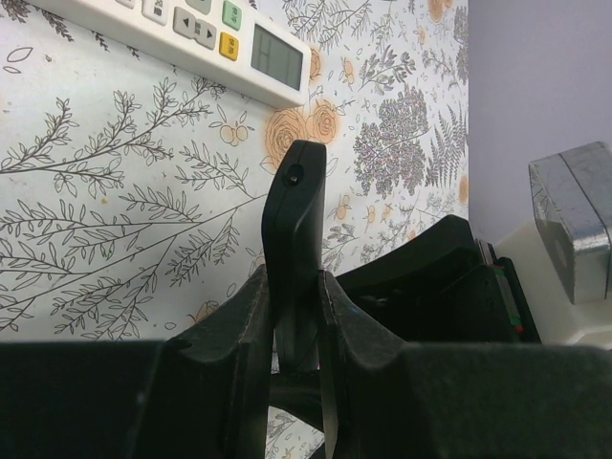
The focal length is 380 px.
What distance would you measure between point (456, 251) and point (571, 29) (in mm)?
462

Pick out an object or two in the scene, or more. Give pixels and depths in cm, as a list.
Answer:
- black remote control (295, 229): 10.0 cm

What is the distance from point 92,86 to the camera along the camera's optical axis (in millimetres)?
144

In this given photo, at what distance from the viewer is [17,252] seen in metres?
0.131

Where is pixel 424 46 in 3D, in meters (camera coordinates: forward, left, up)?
(0.373, -0.126, 0.187)

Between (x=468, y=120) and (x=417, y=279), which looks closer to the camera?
(x=417, y=279)

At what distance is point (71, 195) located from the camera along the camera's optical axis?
0.142 meters

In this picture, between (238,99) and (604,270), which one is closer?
(604,270)

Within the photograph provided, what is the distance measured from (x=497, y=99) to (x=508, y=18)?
100mm

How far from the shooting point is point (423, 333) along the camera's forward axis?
18.2cm

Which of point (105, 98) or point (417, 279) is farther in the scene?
point (417, 279)

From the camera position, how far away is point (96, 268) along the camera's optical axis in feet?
0.498

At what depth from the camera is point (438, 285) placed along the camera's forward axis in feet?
0.589

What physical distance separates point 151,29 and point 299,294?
4.47 inches

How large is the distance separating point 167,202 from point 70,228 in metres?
0.043

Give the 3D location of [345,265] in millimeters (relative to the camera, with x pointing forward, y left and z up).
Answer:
(299, -37, -26)

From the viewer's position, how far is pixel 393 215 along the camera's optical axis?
35.5 cm

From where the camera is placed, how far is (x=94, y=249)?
0.495 ft
